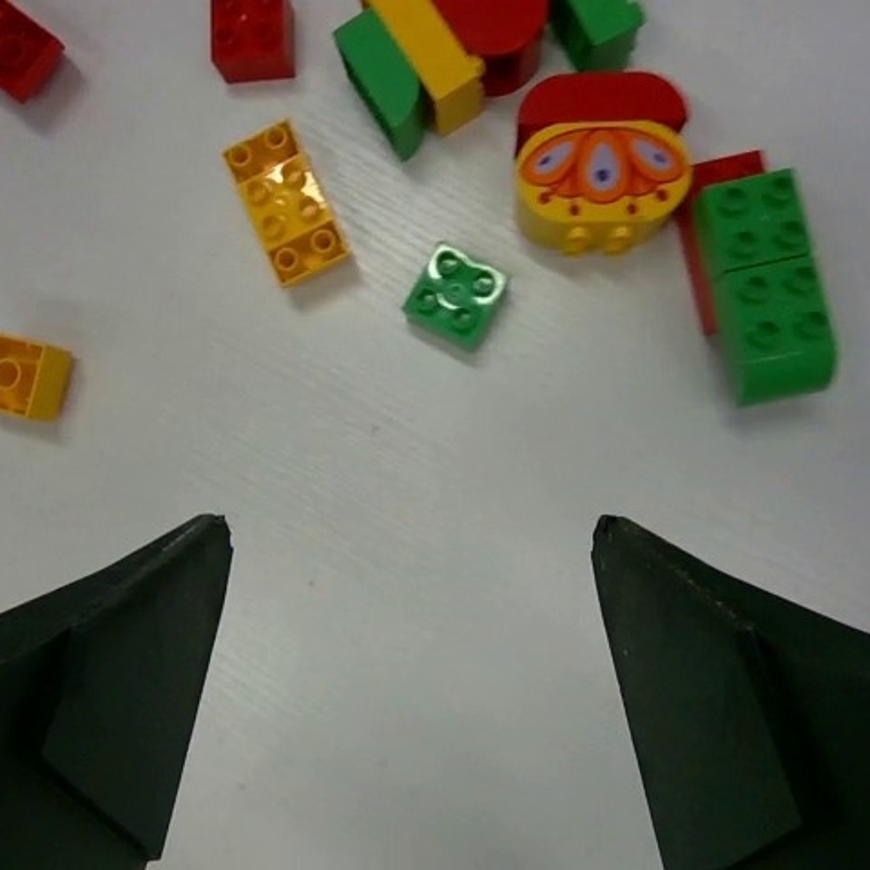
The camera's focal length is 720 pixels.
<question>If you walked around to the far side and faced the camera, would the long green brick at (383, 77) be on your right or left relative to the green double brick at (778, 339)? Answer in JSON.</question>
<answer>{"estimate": "right"}</answer>
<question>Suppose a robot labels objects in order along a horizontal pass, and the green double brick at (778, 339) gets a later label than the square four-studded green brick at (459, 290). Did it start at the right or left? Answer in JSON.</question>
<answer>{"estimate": "left"}</answer>
